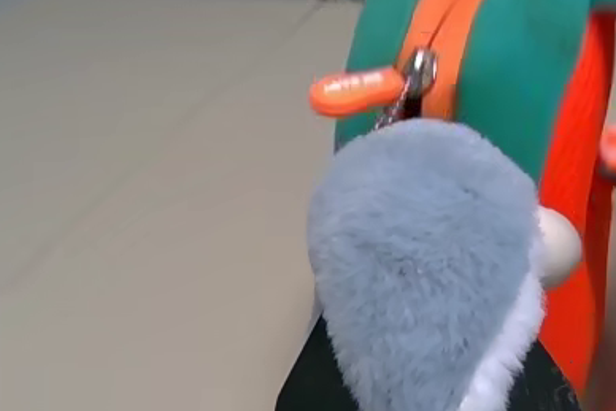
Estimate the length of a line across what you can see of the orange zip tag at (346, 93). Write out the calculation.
Actual size ~ 3.0 cm
Edge pixels: (309, 99), (405, 86)
Size in pixels = sqrt((405 - 309)**2 + (99 - 86)**2) = 97 px
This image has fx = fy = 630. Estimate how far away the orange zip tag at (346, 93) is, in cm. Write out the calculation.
Distance from the camera = focal length * actual size / size in pixels = 630 * 3.0 / 97 = 19.5 cm
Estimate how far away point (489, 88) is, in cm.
18.7
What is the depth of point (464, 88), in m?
0.190
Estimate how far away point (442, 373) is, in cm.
8.6
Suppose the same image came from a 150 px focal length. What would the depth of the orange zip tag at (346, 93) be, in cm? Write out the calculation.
Distance from the camera = focal length * actual size / size in pixels = 150 * 3.0 / 97 = 4.6 cm
